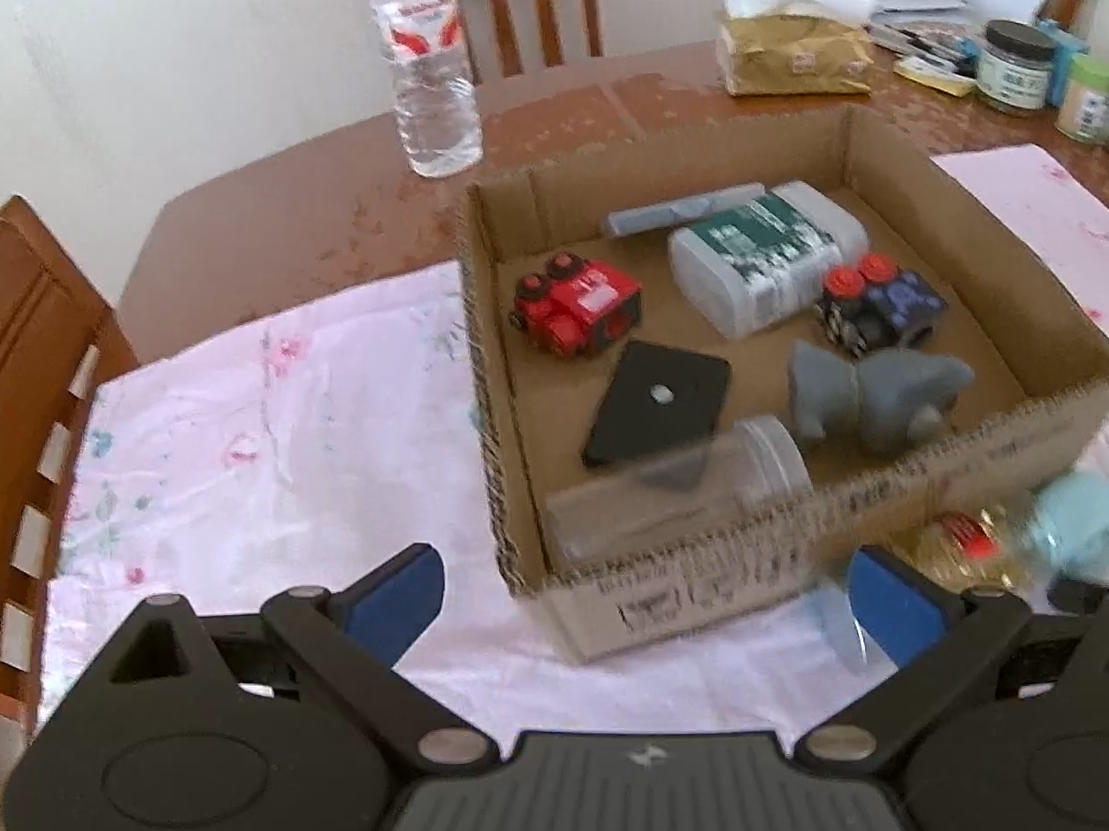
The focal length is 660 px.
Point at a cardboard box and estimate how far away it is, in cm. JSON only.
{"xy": [863, 167], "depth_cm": 38.9}
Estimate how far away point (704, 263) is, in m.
0.308
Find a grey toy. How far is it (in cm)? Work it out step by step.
Location: (892, 398)
Endpoints: (875, 453), (882, 350)
Size in pixels = sqrt((882 - 875)**2 + (453 - 350)**2) = 103 px
Actual size ~ 4.1 cm
Distance = focal length * actual size / size in pixels = 660 * 4.1 / 103 = 26.3 cm
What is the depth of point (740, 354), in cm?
31.5
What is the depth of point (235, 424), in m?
0.331
